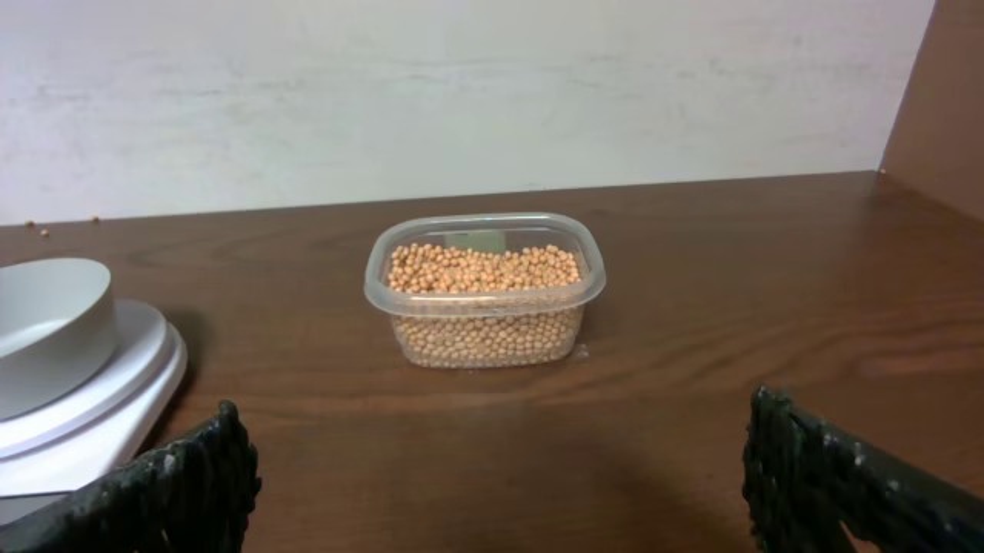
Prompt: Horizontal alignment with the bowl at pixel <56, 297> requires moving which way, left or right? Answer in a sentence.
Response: To grasp the bowl at pixel <56, 297>, the jaws have to slide left.

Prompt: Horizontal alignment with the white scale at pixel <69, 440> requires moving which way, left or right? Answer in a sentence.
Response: To grasp the white scale at pixel <69, 440>, the jaws have to slide left.

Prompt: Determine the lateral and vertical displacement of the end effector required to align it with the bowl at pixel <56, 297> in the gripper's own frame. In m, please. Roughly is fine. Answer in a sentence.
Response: It's 0.30 metres to the left and 0.08 metres down in the gripper's frame.

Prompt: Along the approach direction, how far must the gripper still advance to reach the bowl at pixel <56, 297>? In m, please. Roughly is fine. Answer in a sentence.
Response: The remaining forward travel before the fingers are even with the bowl at pixel <56, 297> is 0.23 metres.

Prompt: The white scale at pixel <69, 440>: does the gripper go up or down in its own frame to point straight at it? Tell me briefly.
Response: The gripper should go down.

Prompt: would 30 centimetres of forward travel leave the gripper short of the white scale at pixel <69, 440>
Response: nope

